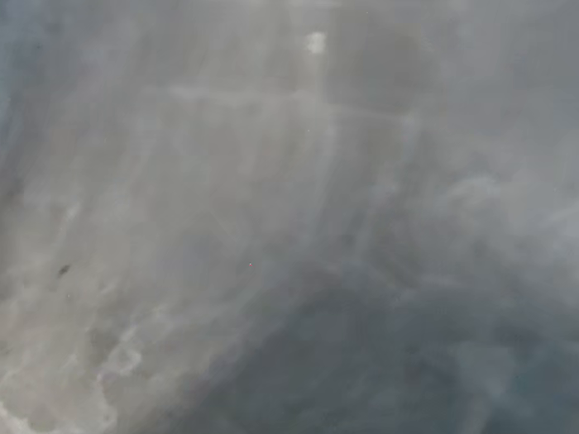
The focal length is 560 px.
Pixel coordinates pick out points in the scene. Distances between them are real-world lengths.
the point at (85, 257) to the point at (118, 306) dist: 1 centimeter
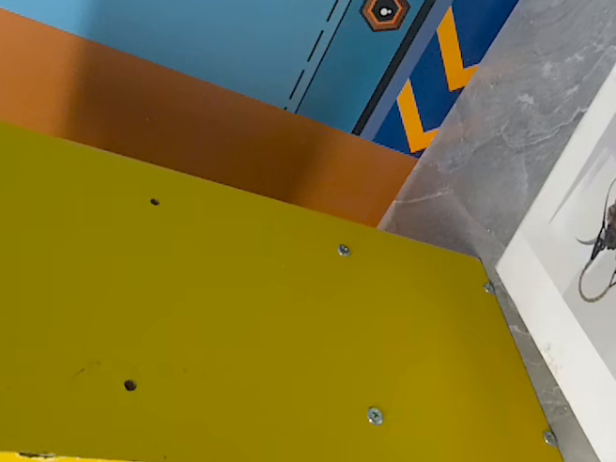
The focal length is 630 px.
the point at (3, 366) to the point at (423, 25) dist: 44 centimeters
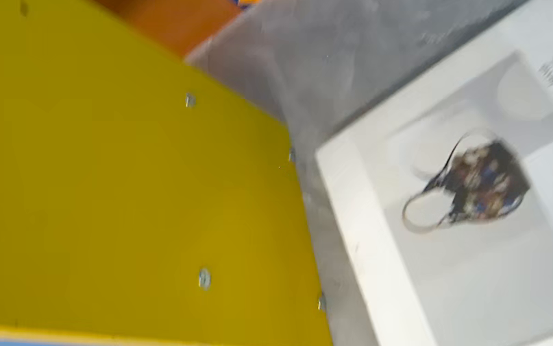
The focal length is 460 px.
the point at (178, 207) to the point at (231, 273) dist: 6 centimeters
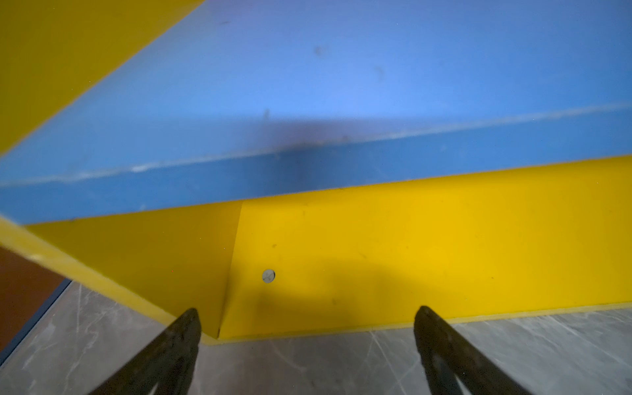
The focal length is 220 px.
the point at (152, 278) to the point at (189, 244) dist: 3 centimeters
